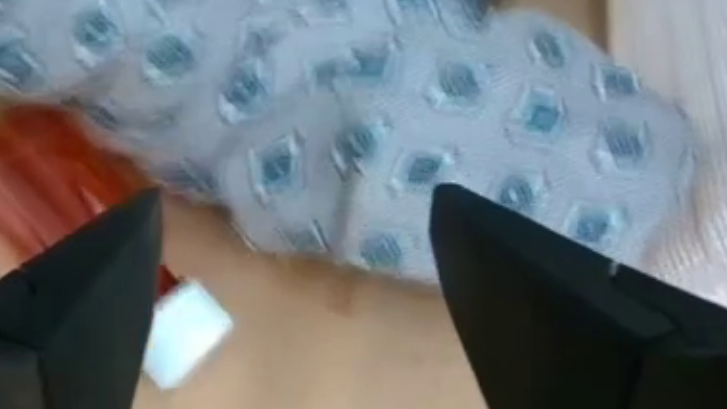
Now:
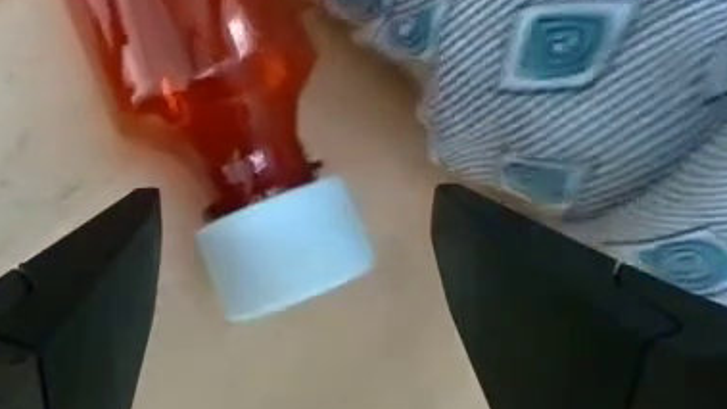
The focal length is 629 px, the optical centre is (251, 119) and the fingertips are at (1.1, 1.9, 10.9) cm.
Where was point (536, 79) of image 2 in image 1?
[275, 190]
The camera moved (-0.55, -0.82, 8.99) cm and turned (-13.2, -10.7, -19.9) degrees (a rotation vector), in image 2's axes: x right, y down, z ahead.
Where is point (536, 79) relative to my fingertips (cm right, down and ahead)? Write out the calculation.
Same point in image 1: (275, 190)
Lens distortion: small
With the camera's turn undone = (275, 190) rotated by (13.2, 10.7, 19.9) degrees = (392, 72)
Parallax in x = 392 - 536 = -144 px
Pixels from centre = 392 - 251 = 141 px
Depth = (focal length * move right - pixels from centre * move ahead) / parallax = (629 * (-0.55) - 141 * 8.99) / (-144) = (-345.95 - 1267.59) / (-144) = -1613.54 / (-144) = 11.2 cm
Right of the camera = (x - centre x) * depth / focal length = (536 - 251) * 11.2 / 629 = 5.1 cm
Down from the camera = (y - centre y) * depth / focal length = (79 - 119) * 11.2 / 629 = -0.7 cm
Offset = (right, down, depth) - fingertips = (5.1, -0.7, 11.2) - (1.1, 1.9, 10.9) = (4.0, -2.6, 0.3) cm
If I closed now, would that point be between the fingertips? no
